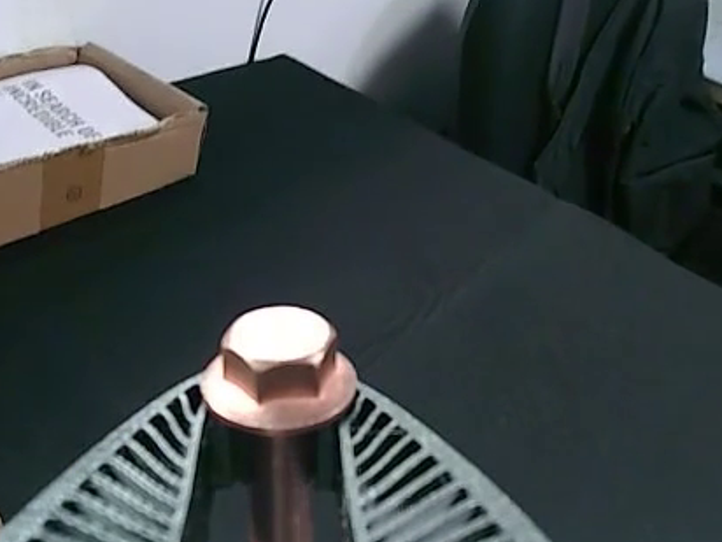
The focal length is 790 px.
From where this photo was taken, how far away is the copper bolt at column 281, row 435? 107 mm
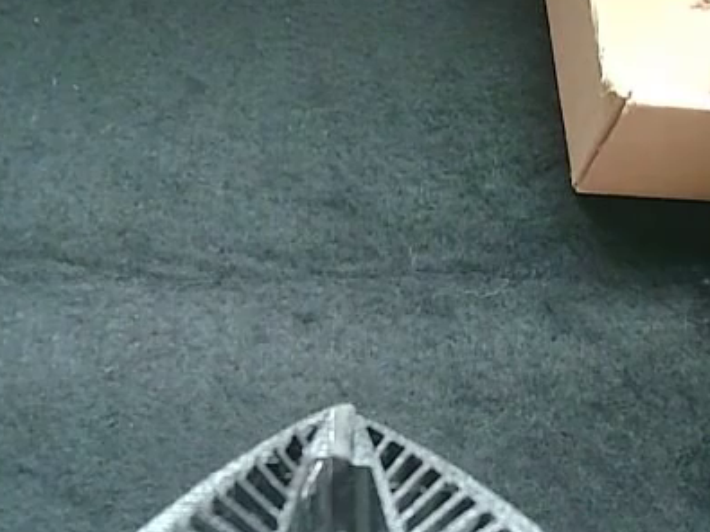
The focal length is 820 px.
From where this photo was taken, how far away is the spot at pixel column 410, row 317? 208 mm
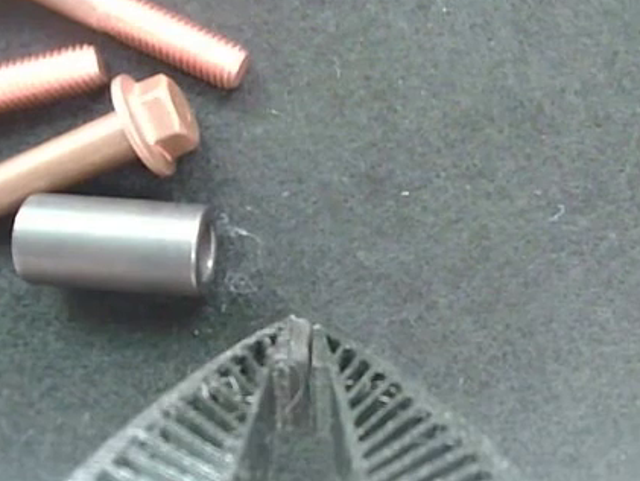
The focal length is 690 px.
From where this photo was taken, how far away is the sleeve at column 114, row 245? 132 mm
